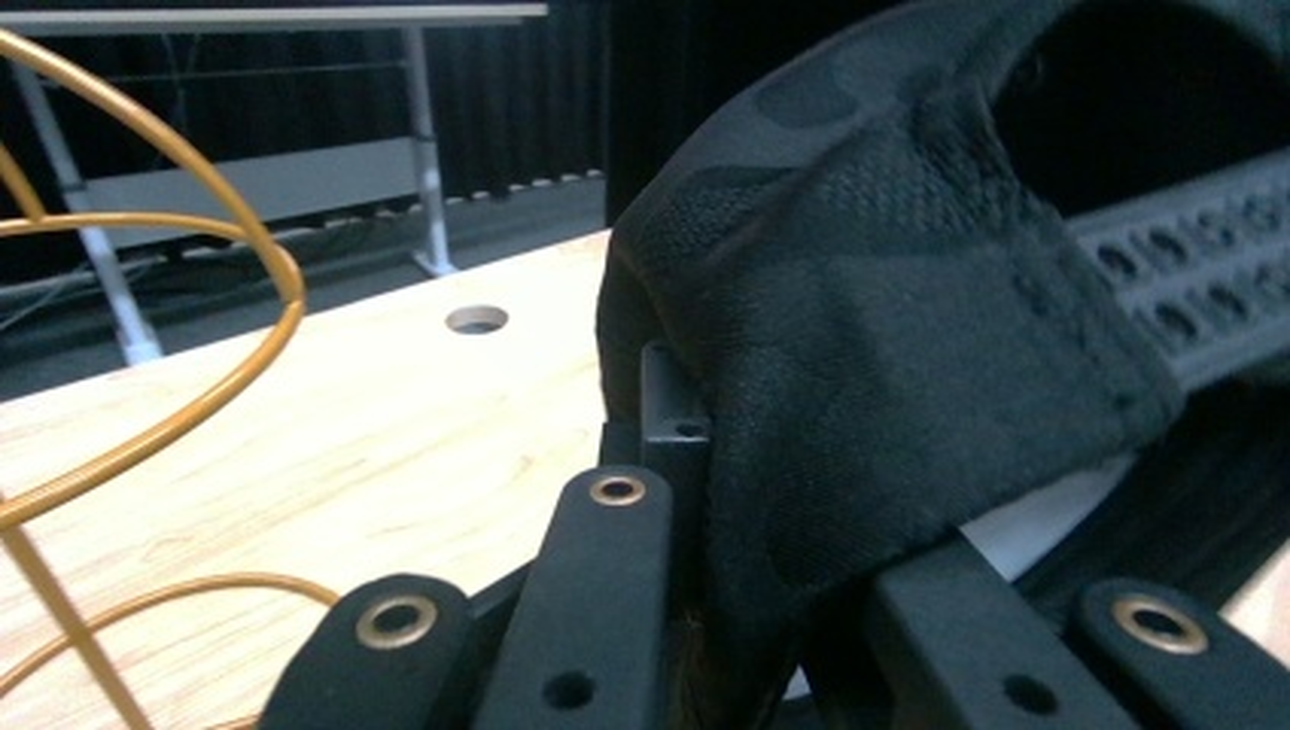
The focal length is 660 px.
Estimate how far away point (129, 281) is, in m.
1.810
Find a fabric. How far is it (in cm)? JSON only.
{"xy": [865, 287], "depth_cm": 7.5}
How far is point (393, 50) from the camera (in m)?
1.866
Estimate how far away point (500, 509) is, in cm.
36.1
